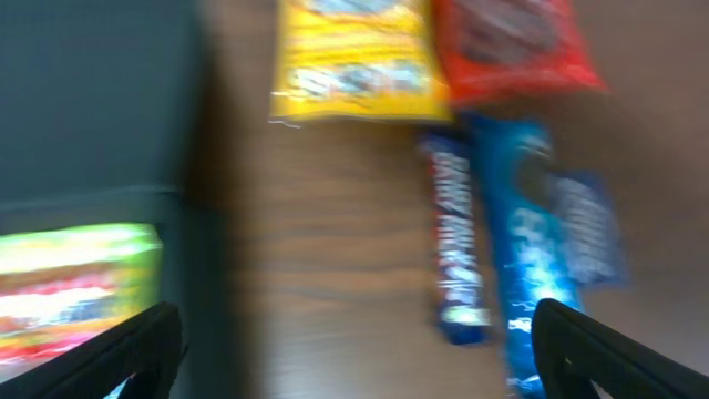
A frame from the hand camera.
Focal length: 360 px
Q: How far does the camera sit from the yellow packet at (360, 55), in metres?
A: 0.257m.
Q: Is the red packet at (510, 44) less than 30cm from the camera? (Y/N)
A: Y.
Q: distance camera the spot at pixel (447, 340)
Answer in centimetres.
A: 23.7cm.
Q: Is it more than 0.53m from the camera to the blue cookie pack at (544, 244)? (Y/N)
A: N.
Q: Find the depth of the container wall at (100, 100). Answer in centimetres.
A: 21.6cm.
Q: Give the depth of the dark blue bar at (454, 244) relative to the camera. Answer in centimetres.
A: 23.9cm.
